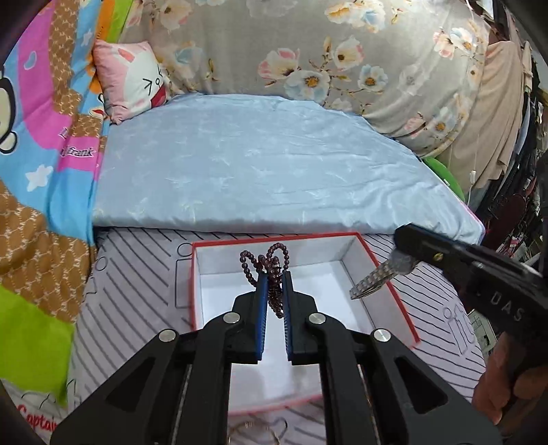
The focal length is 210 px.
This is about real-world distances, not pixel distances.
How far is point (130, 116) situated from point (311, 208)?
2.268 ft

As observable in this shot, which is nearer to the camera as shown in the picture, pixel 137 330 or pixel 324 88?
pixel 137 330

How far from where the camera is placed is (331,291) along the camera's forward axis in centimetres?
28.3

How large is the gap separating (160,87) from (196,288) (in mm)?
861

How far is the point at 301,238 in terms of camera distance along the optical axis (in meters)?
0.269

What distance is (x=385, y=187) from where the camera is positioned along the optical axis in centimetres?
49.7

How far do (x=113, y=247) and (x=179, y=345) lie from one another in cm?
28.7

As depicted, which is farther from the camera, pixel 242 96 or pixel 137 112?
pixel 242 96

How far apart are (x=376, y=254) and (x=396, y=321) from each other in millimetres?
158

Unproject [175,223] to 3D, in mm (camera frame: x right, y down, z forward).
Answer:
(-145, 1, 288)

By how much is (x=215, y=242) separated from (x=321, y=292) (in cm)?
16.0

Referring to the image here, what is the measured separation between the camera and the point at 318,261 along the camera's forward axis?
1.034ft

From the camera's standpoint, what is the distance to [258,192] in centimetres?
36.4

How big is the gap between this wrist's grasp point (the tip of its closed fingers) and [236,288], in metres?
0.149

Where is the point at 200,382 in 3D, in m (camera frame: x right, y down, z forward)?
(-0.022, 0.047, 0.046)

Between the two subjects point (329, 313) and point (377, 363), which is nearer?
point (377, 363)

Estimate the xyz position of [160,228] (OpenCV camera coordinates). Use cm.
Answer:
(-17.6, 0.9, 29.2)

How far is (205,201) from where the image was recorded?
320 millimetres

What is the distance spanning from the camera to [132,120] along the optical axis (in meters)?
0.537

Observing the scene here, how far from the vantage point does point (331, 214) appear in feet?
1.168

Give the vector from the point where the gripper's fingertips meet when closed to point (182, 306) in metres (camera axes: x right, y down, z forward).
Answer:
(-0.112, 0.068, 0.095)

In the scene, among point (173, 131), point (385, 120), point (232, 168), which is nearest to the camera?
point (232, 168)

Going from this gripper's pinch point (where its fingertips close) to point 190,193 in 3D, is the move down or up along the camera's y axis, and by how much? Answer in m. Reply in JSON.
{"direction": "up", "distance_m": 0.081}

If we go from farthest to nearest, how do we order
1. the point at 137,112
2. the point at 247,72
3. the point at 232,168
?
the point at 247,72
the point at 137,112
the point at 232,168

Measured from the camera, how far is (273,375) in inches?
7.33

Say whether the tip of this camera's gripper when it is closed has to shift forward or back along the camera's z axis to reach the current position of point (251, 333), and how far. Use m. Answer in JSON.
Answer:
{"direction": "back", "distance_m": 0.058}

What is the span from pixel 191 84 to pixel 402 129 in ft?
3.698
